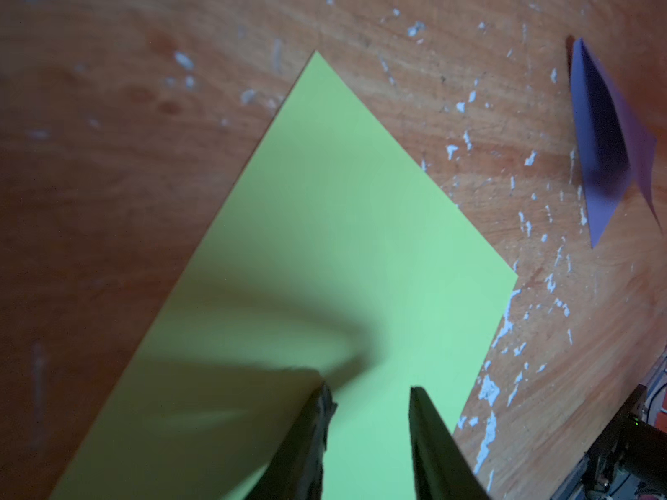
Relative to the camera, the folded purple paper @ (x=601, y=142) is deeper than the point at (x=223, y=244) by ten centimetres.
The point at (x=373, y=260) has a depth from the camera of ten centimetres.
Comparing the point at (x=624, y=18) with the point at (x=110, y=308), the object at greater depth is the point at (x=624, y=18).
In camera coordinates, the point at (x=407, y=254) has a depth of eleven centimetres.
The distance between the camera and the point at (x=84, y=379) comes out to seven centimetres.
